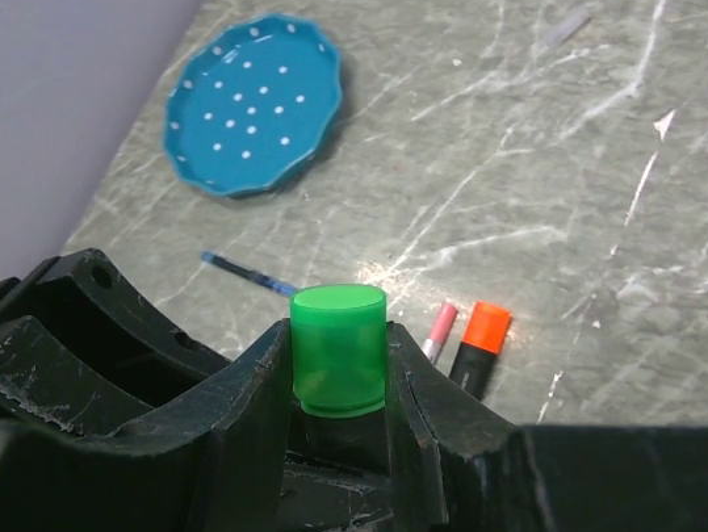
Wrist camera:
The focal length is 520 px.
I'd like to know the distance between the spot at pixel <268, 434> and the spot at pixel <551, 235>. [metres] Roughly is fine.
0.34
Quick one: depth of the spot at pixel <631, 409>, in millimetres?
338
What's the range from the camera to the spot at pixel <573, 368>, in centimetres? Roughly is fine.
36
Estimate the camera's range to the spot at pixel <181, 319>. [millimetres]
481
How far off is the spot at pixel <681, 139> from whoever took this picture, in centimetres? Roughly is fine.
38
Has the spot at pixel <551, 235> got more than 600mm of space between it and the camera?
Nope
